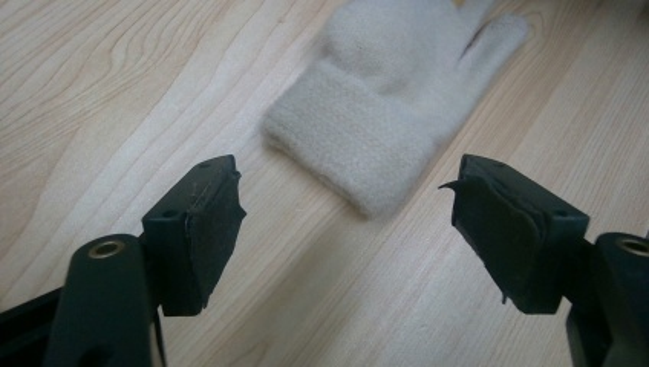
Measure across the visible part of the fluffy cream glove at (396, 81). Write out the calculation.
Actual span ≈ 9.2 cm
Edge pixels: (324, 27), (458, 127)
Span in pixels = √((458 − 324)² + (127 − 27)²) = 167 px
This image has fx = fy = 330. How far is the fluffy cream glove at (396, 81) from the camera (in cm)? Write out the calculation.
Depth = focal length × actual span ÷ span in pixels = 330 × 9.2 ÷ 167 = 18.2 cm
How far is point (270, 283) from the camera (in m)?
0.15
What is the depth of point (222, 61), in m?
0.18
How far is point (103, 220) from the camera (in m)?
0.15
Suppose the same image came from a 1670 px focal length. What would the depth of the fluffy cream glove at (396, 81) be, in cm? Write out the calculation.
Depth = focal length × actual span ÷ span in pixels = 1670 × 9.2 ÷ 167 = 92.0 cm
